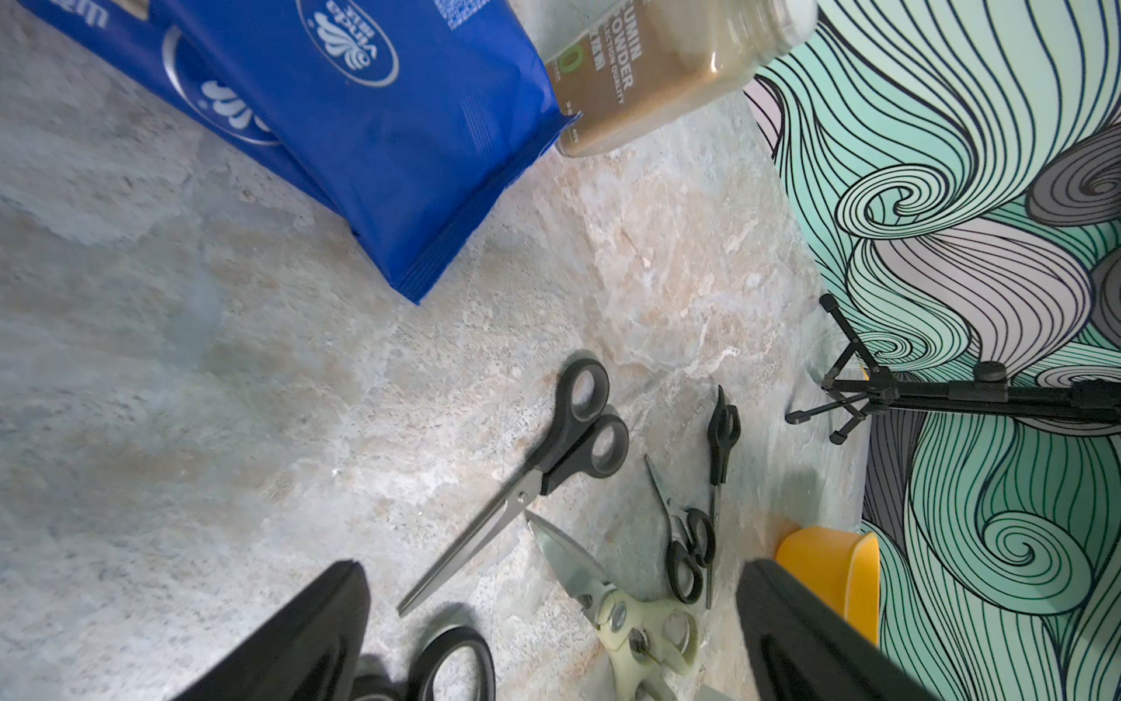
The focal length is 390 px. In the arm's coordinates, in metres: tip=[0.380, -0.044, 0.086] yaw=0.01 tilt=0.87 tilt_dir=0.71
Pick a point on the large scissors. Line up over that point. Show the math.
Large scissors: at (574, 451)
Where the gripper would land: (418, 503)
Gap right in the picture ≈ 0.078 m
Gap up in the picture ≈ 0.010 m
Picture right, in the arm's axes = (cos(yaw), sin(yaw)) = (cos(0.01), sin(0.01)) = (1.000, 0.010)
Picture up, in the arm's axes = (-sin(yaw), cos(yaw)) = (-0.010, 1.000)
Move = gap right * picture right + gap up * picture up = 0.078 * (1.000, 0.010) + 0.010 * (-0.010, 1.000) = (0.078, 0.011) m
Target = tip + move = (0.380, -0.044) + (0.078, 0.011) = (0.458, -0.033) m
Distance to move = sqrt(0.078^2 + 0.011^2) = 0.079 m
Already lined up (within 0.02 m)? 0.079 >= 0.02, so no
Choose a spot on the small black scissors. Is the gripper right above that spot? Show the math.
Small black scissors: at (690, 527)
Where the gripper would land: (418, 503)
Gap right in the picture ≈ 0.201 m
Gap up in the picture ≈ -0.056 m
Picture right, in the arm's axes = (cos(yaw), sin(yaw)) = (cos(0.01), sin(0.01)) = (1.000, 0.010)
Picture up, in the arm's axes = (-sin(yaw), cos(yaw)) = (-0.010, 1.000)
Move = gap right * picture right + gap up * picture up = 0.201 * (1.000, 0.010) + (-0.056) * (-0.010, 1.000) = (0.202, -0.054) m
Target = tip + move = (0.380, -0.044) + (0.202, -0.054) = (0.582, -0.098) m
Distance to move = sqrt(0.202^2 + (-0.054)^2) = 0.209 m
Lined up (within 0.02 m)? 0.209 >= 0.02, so no
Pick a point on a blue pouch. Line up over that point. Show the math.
Blue pouch: at (391, 103)
Where the gripper would land: (418, 503)
Gap right in the picture ≈ -0.024 m
Gap up in the picture ≈ 0.123 m
Picture right, in the arm's axes = (cos(yaw), sin(yaw)) = (cos(0.01), sin(0.01)) = (1.000, 0.010)
Picture up, in the arm's axes = (-sin(yaw), cos(yaw)) = (-0.010, 1.000)
Move = gap right * picture right + gap up * picture up = -0.024 * (1.000, 0.010) + 0.123 * (-0.010, 1.000) = (-0.025, 0.123) m
Target = tip + move = (0.380, -0.044) + (-0.025, 0.123) = (0.355, 0.079) m
Distance to move = sqrt((-0.025)^2 + 0.123^2) = 0.126 m
Already lined up (within 0.02 m)? 0.126 >= 0.02, so no
